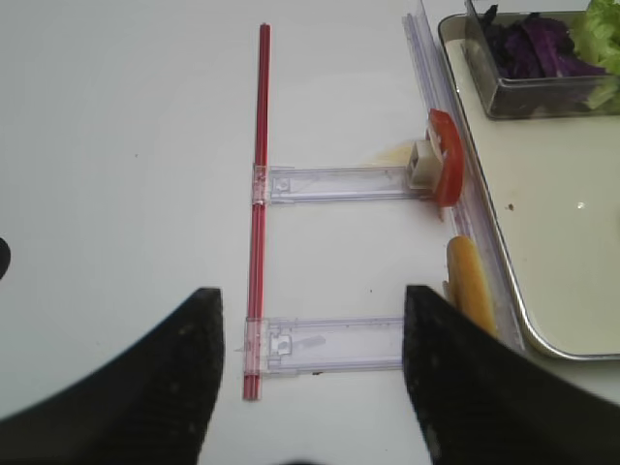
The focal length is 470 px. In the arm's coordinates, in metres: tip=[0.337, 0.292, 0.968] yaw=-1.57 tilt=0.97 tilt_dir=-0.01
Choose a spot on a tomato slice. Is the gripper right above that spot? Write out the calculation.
Tomato slice: pixel (449, 189)
Going straight down, the gripper lands at: (305, 447)
Gap right in the image ≈ 0.108 m
Gap up in the image ≈ 0.167 m
Image right, in the arm's axes = (cos(yaw), sin(yaw)) = (cos(-1.57), sin(-1.57)) = (0.001, -1.000)
Image up, in the arm's axes = (-sin(yaw), cos(yaw)) = (1.000, 0.001)
Move = gap right × image right + gap up × image up = 0.108 × (0.001, -1.000) + 0.167 × (1.000, 0.001) = (0.167, -0.108) m
New position = tip + move = (0.337, 0.292) + (0.167, -0.108) = (0.504, 0.184) m
Length of the move = √(0.167² + (-0.108)²) = 0.199 m
Lined up (within 0.02 m)? 0.199 ≥ 0.02, so no
